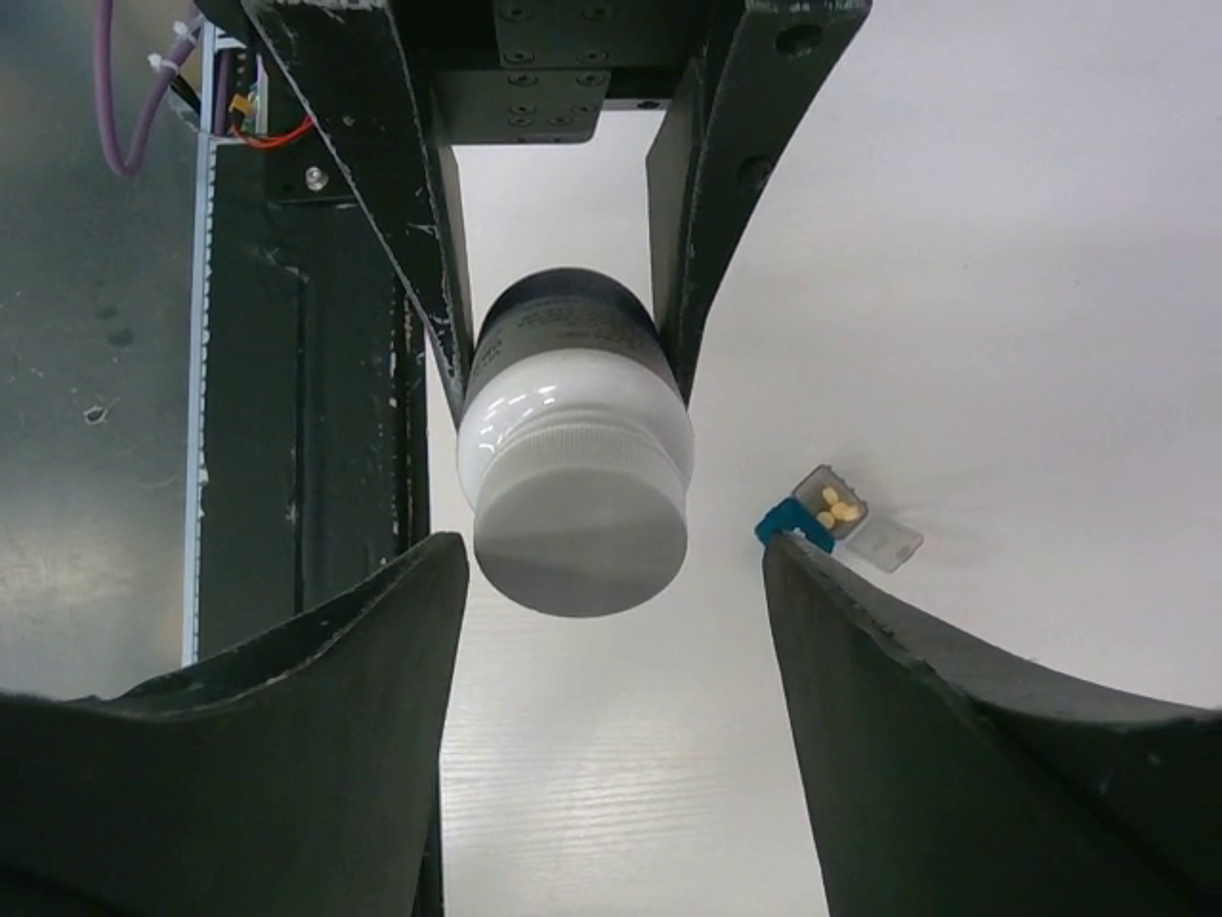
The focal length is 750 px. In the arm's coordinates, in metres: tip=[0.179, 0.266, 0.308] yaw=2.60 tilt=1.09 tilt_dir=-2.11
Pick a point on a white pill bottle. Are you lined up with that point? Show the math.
White pill bottle: at (575, 430)
Where the gripper would land if lowered straight down: (613, 547)
Offset right in the image ≈ -0.006 m
Offset up in the image ≈ 0.018 m
Image right, in the arm's axes = (cos(yaw), sin(yaw)) = (cos(2.60), sin(2.60)) = (-0.857, 0.516)
Image up, in the arm's axes = (-sin(yaw), cos(yaw)) = (-0.516, -0.857)
Move = offset right * image right + offset up * image up = -0.006 * (-0.857, 0.516) + 0.018 * (-0.516, -0.857) = (-0.004, -0.019) m
Goal = tip + move = (0.179, 0.266) + (-0.004, -0.019) = (0.175, 0.247) m
Length of the move = sqrt((-0.004)^2 + (-0.019)^2) = 0.019 m
Lined up (within 0.02 m)? 0.019 < 0.02, so yes
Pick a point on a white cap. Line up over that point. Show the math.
White cap: at (579, 505)
Where the gripper would land if lowered straight down: (613, 547)
Offset right in the image ≈ -0.007 m
Offset up in the image ≈ 0.005 m
Image right, in the arm's axes = (cos(yaw), sin(yaw)) = (cos(2.60), sin(2.60)) = (-0.857, 0.516)
Image up, in the arm's axes = (-sin(yaw), cos(yaw)) = (-0.516, -0.857)
Move = offset right * image right + offset up * image up = -0.007 * (-0.857, 0.516) + 0.005 * (-0.516, -0.857) = (0.003, -0.008) m
Goal = tip + move = (0.179, 0.266) + (0.003, -0.008) = (0.182, 0.258) m
Length of the move = sqrt(0.003^2 + (-0.008)^2) = 0.009 m
Lined up before moving (within 0.02 m)? 0.009 < 0.02, so yes
